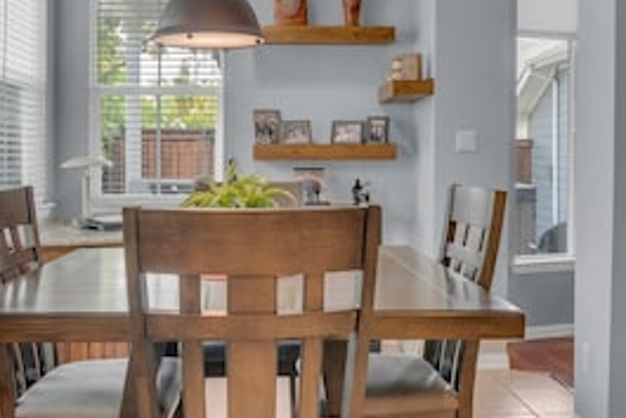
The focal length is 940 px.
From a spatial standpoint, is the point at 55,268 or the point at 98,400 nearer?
the point at 98,400

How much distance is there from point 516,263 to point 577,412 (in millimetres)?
2153

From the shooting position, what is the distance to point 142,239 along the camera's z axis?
4.90ft

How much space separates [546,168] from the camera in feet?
21.1

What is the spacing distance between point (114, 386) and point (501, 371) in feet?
10.5

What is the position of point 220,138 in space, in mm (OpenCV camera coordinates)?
(-564, -429, 5806)

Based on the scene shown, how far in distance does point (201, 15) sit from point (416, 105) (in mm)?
2857

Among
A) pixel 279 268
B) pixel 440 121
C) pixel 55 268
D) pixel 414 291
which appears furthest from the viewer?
pixel 440 121

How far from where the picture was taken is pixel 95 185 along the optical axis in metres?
5.77

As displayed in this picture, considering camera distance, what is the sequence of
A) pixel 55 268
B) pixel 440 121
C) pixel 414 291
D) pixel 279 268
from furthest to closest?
1. pixel 440 121
2. pixel 55 268
3. pixel 414 291
4. pixel 279 268

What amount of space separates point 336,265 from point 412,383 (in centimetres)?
92

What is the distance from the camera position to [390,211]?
583 centimetres

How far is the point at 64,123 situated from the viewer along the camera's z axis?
5.75m

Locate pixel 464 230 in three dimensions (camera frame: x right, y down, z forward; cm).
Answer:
(46, 7, 289)

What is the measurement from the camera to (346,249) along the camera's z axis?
155 cm

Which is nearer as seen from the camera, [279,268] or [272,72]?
[279,268]

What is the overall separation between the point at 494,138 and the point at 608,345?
6.34 ft

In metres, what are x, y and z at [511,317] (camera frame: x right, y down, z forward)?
(0.41, 0.22, 1.91)

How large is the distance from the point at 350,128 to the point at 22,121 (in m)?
1.91

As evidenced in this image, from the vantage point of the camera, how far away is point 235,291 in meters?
1.52

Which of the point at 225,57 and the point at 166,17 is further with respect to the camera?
the point at 225,57

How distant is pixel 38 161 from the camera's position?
5.49 metres

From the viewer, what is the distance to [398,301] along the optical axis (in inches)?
81.0
